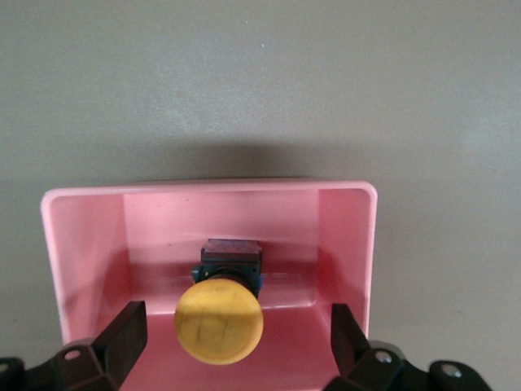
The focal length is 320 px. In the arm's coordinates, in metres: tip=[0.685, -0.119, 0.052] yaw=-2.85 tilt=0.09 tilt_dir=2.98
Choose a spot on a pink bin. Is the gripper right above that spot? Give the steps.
Pink bin: pixel (125, 243)
Where the gripper would land: (241, 311)
Gap right in the picture: about -0.072 m
Gap up in the picture: about 0.025 m
Picture right, in the arm's axes = (cos(yaw), sin(yaw)) = (cos(-2.85), sin(-2.85)) = (-0.958, -0.287)
Picture up, in the arm's axes = (-sin(yaw), cos(yaw)) = (0.287, -0.958)
Move = gap right * picture right + gap up * picture up = -0.072 * (-0.958, -0.287) + 0.025 * (0.287, -0.958) = (0.076, -0.003) m
New position = tip + move = (0.685, -0.119) + (0.076, -0.003) = (0.761, -0.122) m
Distance to move = sqrt(0.076^2 + (-0.003)^2) = 0.076 m
Lined up (within 0.02 m)? 0.076 >= 0.02, so no
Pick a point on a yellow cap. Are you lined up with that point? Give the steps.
Yellow cap: pixel (220, 322)
Where the gripper would land: (241, 311)
Gap right in the picture: about -0.009 m
Gap up in the picture: about 0.012 m (as if seen from straight overhead; perspective puts the point's pixel below the landing spot)
Picture right, in the arm's axes = (cos(yaw), sin(yaw)) = (cos(-2.85), sin(-2.85)) = (-0.958, -0.287)
Picture up, in the arm's axes = (-sin(yaw), cos(yaw)) = (0.287, -0.958)
Move = gap right * picture right + gap up * picture up = -0.009 * (-0.958, -0.287) + 0.012 * (0.287, -0.958) = (0.012, -0.009) m
New position = tip + move = (0.685, -0.119) + (0.012, -0.009) = (0.697, -0.128) m
Distance to move = sqrt(0.012^2 + (-0.009)^2) = 0.015 m
Lined up (within 0.02 m)? 0.015 < 0.02, so yes
